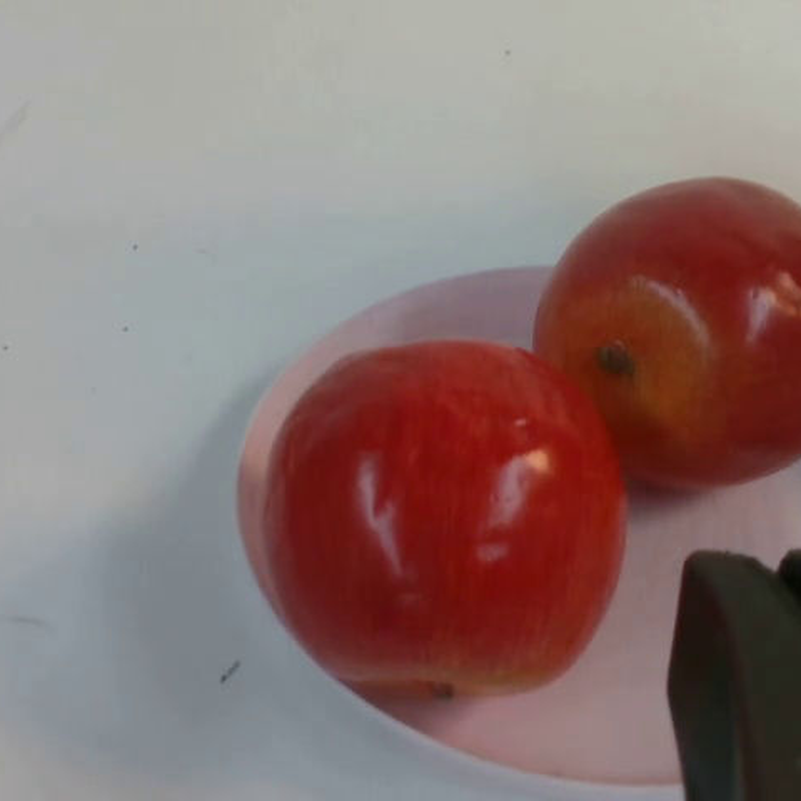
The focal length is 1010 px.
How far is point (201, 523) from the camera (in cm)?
28.7
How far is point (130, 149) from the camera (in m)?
0.449
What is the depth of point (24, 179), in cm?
43.3
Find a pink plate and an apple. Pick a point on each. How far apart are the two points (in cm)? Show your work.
Pink plate: pixel (591, 726), depth ≈ 23.7 cm
Apple: pixel (448, 504), depth ≈ 19.1 cm
Offset across the image ≈ 6.6 cm
Depth offset = 23.7 - 19.1 = 4.6 cm
Total distance = √(offset across the image² + depth offset²) = √(6.6² + 4.6²) = 8.0 cm
